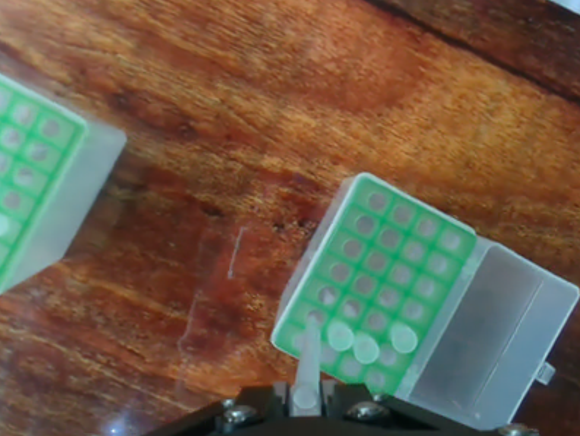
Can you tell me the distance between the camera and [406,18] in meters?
0.531

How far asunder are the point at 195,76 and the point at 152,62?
0.116 feet

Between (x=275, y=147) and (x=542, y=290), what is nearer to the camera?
(x=542, y=290)

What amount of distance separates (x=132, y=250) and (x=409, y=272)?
24.4cm

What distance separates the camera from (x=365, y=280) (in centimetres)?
41.3

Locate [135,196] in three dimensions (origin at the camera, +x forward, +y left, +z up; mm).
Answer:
(542, 126, 17)

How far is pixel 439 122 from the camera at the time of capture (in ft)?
1.763

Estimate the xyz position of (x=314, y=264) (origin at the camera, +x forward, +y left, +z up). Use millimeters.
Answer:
(417, -16, -29)

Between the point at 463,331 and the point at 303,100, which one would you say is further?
the point at 303,100

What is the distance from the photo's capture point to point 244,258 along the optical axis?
0.546 meters

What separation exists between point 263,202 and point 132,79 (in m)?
0.144

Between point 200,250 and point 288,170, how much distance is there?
98 millimetres

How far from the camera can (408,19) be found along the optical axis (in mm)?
531

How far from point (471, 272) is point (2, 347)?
38.1cm

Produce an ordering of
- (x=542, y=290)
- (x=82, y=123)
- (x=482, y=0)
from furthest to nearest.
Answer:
1. (x=482, y=0)
2. (x=542, y=290)
3. (x=82, y=123)

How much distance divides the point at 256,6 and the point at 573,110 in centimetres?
27.3

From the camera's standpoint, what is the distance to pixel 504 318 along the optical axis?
1.619 feet

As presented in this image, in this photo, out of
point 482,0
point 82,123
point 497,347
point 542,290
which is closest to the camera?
point 82,123

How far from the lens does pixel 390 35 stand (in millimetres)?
532

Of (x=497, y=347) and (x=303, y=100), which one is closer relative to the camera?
(x=497, y=347)

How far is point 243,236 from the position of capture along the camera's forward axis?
21.44 inches

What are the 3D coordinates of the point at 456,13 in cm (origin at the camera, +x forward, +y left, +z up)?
(53.1, -13.5, 16.6)

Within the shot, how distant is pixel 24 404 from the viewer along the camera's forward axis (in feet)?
1.823
